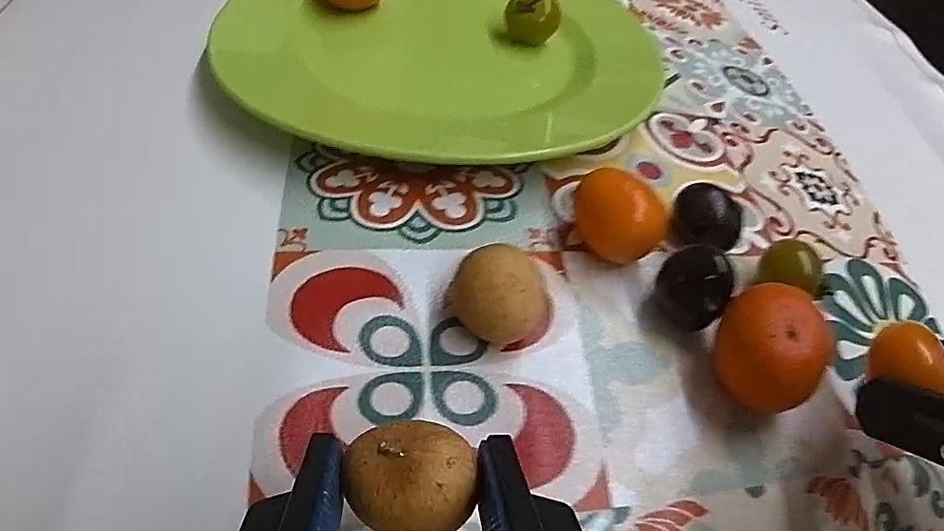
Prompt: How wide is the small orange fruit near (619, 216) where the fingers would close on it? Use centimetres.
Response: 3 centimetres

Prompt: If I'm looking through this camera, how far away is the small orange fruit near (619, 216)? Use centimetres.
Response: 18 centimetres

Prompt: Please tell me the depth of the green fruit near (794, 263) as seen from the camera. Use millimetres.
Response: 178 millimetres

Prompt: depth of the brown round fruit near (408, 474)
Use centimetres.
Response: 11 centimetres

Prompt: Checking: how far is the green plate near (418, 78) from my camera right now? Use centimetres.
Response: 25 centimetres

